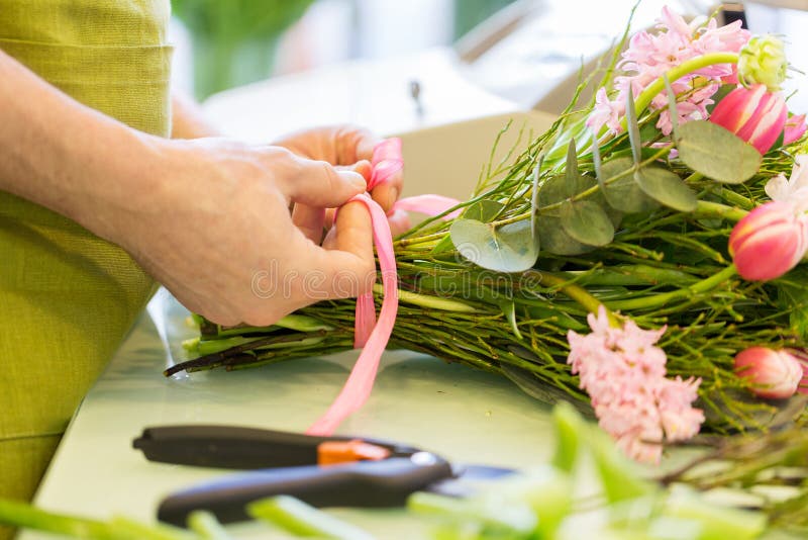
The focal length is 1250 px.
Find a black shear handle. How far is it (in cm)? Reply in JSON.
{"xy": [311, 486], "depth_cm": 56.0}
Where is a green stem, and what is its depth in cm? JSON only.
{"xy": [676, 293], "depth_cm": 63.9}
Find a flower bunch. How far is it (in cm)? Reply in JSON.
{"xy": [668, 59], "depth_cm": 65.1}
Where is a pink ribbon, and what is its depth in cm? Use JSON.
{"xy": [365, 301], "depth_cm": 71.5}
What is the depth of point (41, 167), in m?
0.627
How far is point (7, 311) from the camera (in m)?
0.678
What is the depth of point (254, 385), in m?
0.730
